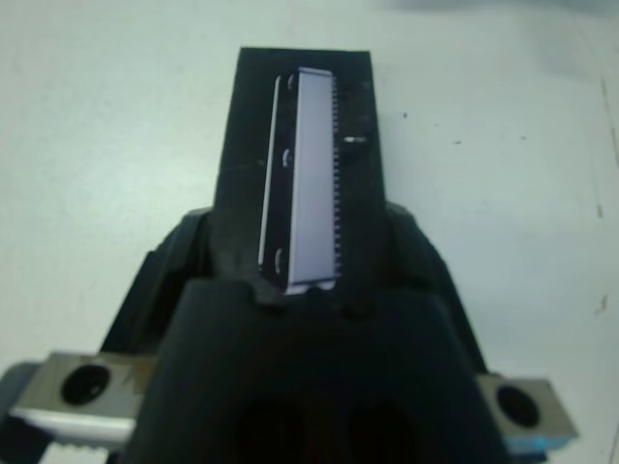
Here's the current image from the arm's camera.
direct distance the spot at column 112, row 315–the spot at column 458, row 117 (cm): 21
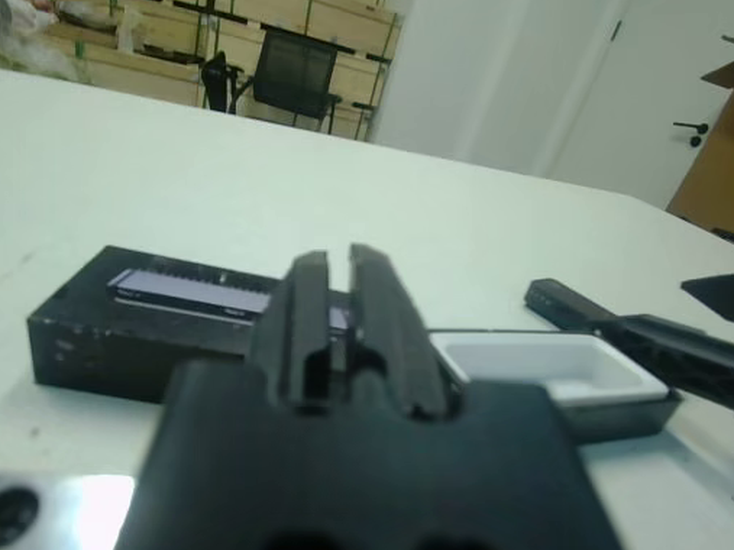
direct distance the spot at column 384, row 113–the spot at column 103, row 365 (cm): 258
